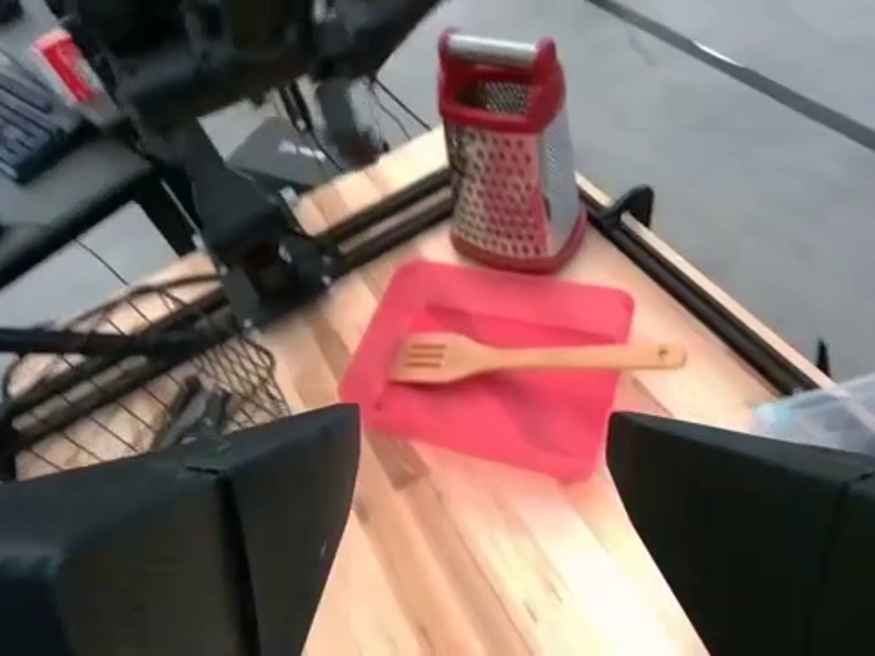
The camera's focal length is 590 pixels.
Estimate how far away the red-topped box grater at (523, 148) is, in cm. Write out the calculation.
True size ≈ 12.5 cm
Edges: (450, 156), (571, 144)
Size in the image = √((571 − 450)² + (156 − 144)²) = 122 px
Depth = focal length × true size / size in the image = 590 × 12.5 / 122 = 60.5 cm
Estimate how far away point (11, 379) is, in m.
0.753
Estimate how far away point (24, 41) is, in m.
1.058
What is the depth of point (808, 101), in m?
2.058
